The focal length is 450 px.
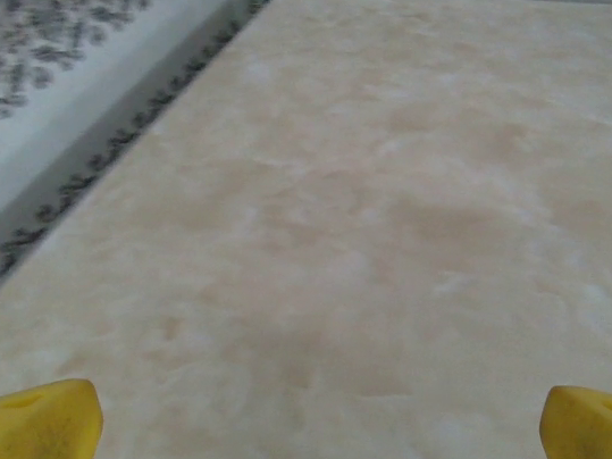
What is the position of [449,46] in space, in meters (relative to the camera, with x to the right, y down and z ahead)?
(0.113, -0.144, 0.352)

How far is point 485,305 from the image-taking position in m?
0.203

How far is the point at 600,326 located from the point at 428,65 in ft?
0.742

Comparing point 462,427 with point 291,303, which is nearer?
point 462,427

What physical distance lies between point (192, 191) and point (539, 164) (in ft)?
0.685

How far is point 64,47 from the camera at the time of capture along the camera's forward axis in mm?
327

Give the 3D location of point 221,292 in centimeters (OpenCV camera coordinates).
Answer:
(-4.3, 3.2, 22.8)

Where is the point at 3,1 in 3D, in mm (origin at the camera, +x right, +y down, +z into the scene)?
(-189, -142, 286)

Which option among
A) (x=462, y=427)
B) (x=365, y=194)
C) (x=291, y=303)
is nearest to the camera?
(x=462, y=427)

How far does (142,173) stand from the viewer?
300mm

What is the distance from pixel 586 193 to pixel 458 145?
0.076m

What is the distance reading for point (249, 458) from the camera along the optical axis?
0.174m

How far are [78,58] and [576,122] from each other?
0.350 m

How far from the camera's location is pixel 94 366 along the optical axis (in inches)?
8.29

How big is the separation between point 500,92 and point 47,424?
1.038 feet

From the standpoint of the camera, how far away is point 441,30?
0.369 meters

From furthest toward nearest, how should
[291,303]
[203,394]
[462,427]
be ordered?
[291,303] > [203,394] > [462,427]

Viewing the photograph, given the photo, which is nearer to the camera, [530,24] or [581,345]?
[581,345]

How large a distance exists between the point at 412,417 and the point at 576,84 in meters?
0.256

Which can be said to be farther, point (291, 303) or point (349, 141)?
point (349, 141)

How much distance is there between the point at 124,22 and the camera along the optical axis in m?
0.371

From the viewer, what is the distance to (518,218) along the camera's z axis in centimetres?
23.3

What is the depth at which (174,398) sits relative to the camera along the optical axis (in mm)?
195
